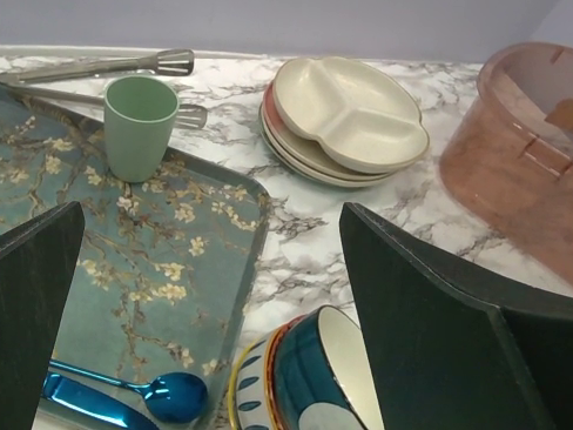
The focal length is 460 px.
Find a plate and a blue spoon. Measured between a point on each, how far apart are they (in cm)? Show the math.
Plate: pixel (337, 102), depth ≈ 61.4 cm
Blue spoon: pixel (175, 397), depth ≈ 36.8 cm
Offset across the image ≈ 32.5 cm
Depth offset = 61.4 − 36.8 = 24.6 cm
Distance = √(offset across the image² + depth offset²) = √(32.5² + 24.6²) = 40.8 cm
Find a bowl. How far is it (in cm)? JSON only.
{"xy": [324, 388], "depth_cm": 28.2}
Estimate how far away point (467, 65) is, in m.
0.918
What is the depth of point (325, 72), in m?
0.647
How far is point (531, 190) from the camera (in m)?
0.539
